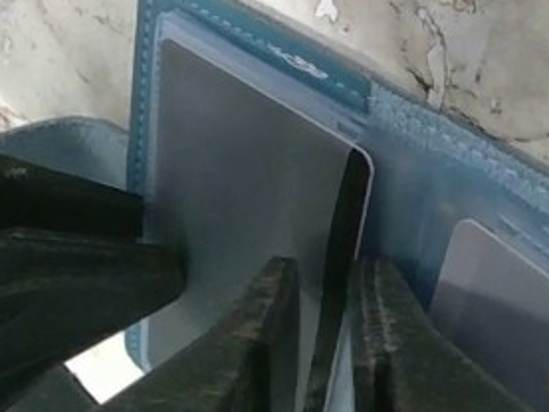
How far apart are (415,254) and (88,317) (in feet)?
0.222

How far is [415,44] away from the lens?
0.132m

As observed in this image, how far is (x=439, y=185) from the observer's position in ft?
0.438

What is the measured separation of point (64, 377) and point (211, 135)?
0.417ft

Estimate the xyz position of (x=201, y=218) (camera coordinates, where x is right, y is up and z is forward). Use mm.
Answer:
(-14, -2, 177)

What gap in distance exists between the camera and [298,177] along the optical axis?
154mm

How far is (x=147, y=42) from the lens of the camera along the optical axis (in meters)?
0.176

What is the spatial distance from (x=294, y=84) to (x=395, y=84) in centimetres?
2.1

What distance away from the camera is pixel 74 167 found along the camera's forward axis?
20.3 cm

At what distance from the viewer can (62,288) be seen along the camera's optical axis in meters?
0.159

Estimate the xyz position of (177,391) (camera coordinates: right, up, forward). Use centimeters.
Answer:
(-1.0, -1.9, 9.0)

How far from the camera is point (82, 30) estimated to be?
0.646ft

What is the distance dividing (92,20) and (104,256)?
58 mm

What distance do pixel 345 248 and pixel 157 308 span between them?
2.03 inches

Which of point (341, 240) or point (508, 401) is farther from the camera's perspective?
point (341, 240)

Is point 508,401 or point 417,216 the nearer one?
point 508,401

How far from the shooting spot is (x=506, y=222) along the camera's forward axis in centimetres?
12.6

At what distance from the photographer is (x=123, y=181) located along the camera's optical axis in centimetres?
20.0

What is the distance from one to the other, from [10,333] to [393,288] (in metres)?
0.074

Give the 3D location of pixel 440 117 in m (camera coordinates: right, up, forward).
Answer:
(0.026, 0.014, 0.131)
